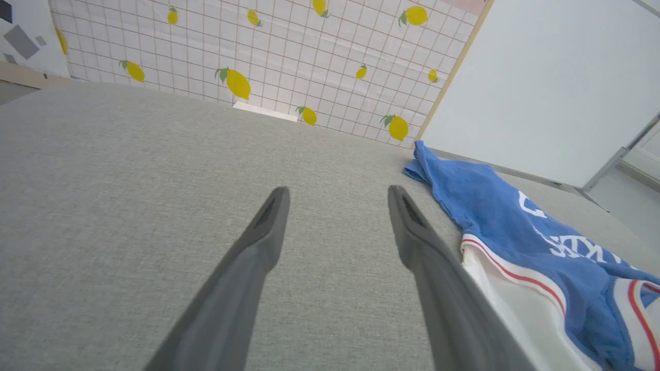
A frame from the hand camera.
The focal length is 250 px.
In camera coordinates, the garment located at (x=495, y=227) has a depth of 27.3 centimetres.
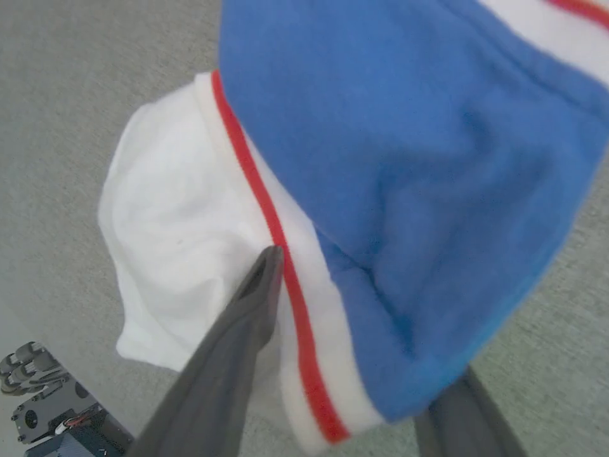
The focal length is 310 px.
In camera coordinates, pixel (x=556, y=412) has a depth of 9.3 centimetres.
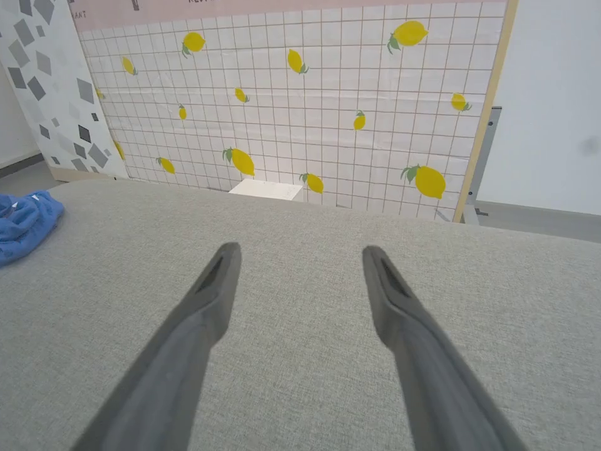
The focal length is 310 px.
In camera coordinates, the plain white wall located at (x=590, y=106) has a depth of 81.1 centimetres.
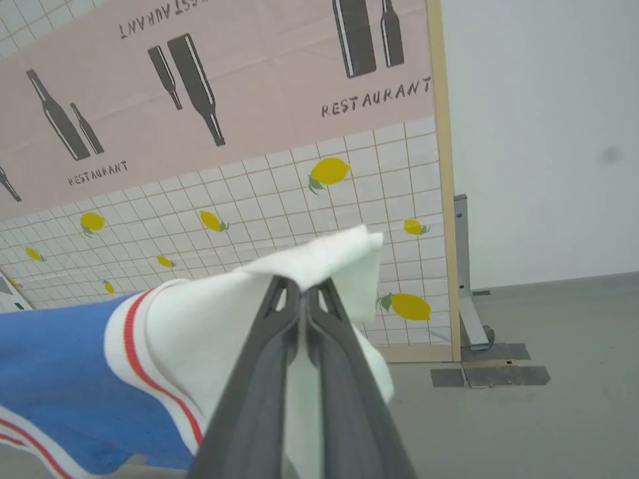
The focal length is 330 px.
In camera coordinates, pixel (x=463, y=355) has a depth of 85.3 centimetres.
